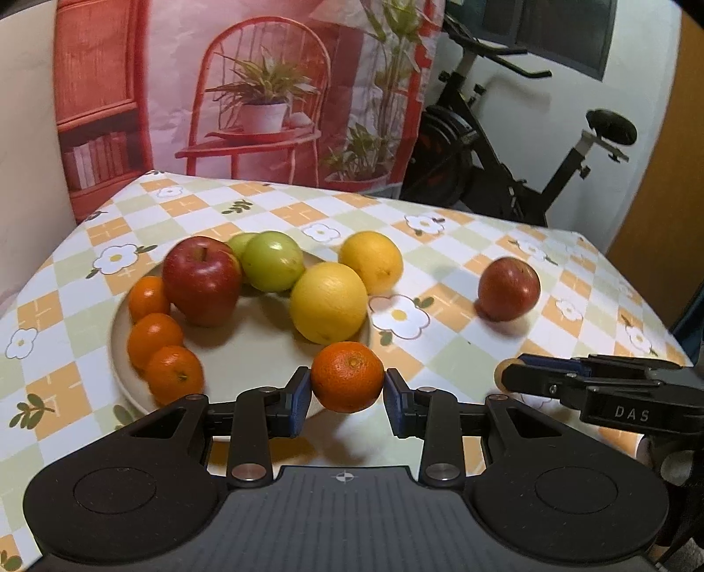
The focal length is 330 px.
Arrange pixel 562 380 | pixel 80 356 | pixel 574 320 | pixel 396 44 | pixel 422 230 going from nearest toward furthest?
pixel 562 380
pixel 80 356
pixel 574 320
pixel 422 230
pixel 396 44

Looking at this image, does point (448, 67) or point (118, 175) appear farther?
point (448, 67)

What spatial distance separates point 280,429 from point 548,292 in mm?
386

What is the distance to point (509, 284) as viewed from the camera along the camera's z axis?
0.902ft

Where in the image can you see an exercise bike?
(493,160)

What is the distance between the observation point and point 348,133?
1.013m

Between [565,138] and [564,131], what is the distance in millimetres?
35

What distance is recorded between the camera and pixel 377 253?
0.276m

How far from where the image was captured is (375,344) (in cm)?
26.1

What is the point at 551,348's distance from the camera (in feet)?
0.935

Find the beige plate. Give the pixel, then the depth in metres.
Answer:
(247, 352), 0.229 metres

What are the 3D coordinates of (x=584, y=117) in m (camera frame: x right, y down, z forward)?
(1.021, -0.767, 0.962)

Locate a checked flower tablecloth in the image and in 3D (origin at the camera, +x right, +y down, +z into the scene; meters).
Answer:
(445, 352), at (0.084, 0.046, 0.265)

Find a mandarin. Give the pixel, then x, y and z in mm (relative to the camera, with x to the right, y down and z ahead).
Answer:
(346, 376), at (1, 35, 144)

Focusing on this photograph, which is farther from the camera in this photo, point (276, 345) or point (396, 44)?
point (396, 44)

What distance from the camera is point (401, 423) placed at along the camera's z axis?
10.8 cm

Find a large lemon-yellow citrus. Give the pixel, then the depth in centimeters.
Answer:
[328,302], 21.7 centimeters

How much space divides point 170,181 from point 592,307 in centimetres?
66.0

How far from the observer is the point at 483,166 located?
46.88 inches

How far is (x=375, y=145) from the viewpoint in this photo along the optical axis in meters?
1.132

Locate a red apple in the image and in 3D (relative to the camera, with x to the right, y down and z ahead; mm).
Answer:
(201,280), at (-96, -12, 207)

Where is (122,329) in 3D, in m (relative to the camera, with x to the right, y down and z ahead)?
(-0.165, 0.024, 0.202)

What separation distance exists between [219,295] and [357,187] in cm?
108.1
